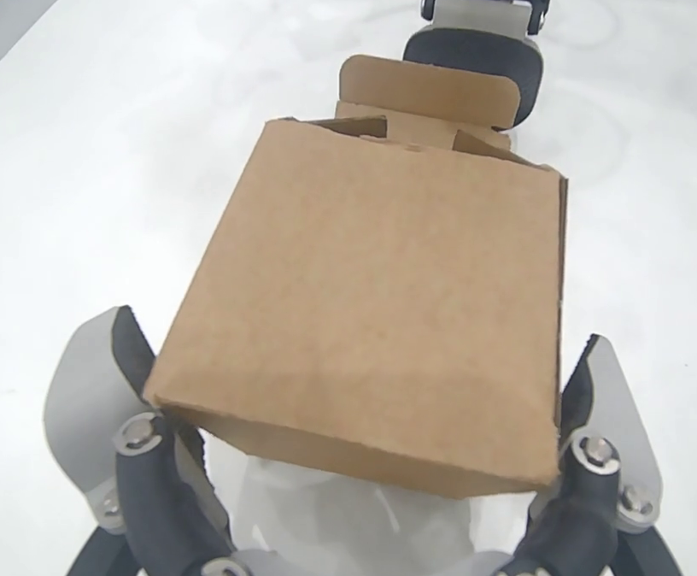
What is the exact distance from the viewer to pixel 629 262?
181 mm

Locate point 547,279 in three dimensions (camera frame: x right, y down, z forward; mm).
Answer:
(44, -2, 88)

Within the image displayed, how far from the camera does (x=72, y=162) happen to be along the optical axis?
22.5cm

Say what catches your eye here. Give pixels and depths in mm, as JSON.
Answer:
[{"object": "carton", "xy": [377, 288], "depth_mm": 86}]

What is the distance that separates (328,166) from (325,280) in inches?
1.29

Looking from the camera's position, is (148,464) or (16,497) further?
(16,497)

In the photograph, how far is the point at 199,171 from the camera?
0.712 feet

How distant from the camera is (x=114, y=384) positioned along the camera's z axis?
0.293ft

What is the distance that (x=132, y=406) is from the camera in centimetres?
8.7

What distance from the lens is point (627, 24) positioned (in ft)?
0.868

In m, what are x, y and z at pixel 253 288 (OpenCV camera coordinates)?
(-0.020, 0.000, 0.089)

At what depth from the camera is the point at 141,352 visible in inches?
4.16

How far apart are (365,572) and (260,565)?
0.090m

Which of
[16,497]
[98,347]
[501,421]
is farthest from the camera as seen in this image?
[16,497]

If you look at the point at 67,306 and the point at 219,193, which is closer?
the point at 67,306

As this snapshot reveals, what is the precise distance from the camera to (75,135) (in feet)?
0.769

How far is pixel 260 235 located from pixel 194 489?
0.054 metres

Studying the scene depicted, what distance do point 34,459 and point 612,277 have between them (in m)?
0.253
